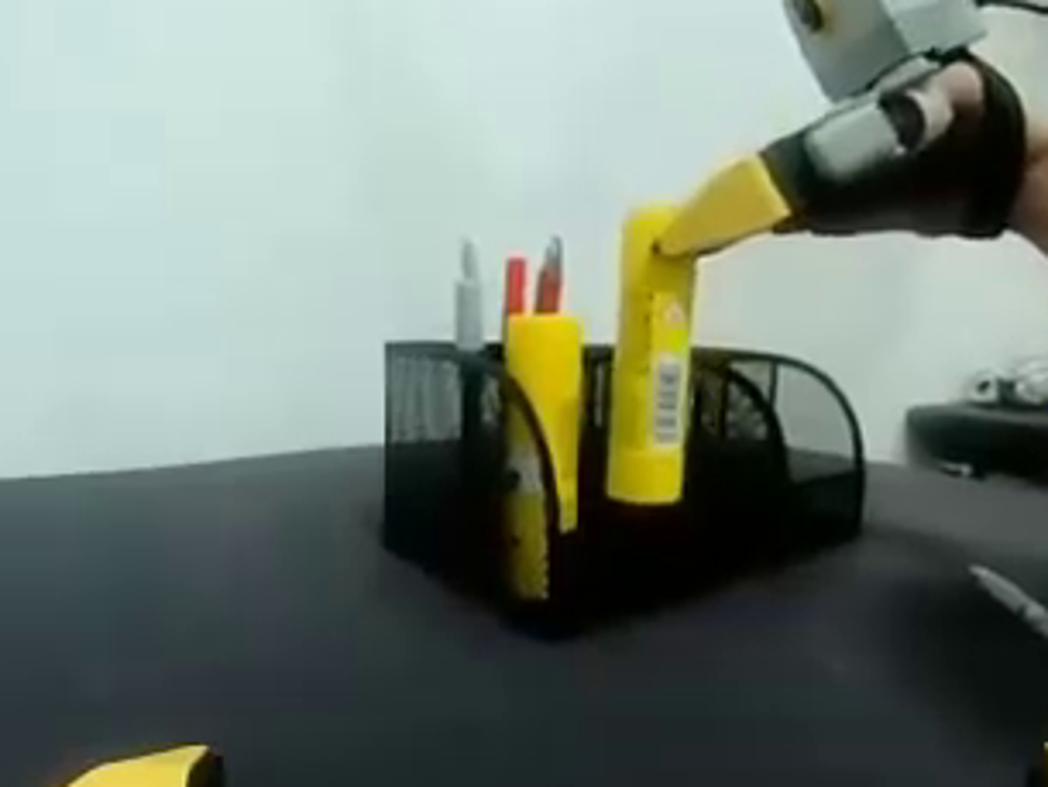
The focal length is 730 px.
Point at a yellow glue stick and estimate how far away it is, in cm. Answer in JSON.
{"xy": [647, 458], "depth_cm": 27.7}
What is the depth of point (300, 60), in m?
0.510
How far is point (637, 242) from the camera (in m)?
0.263
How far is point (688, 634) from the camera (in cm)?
26.0
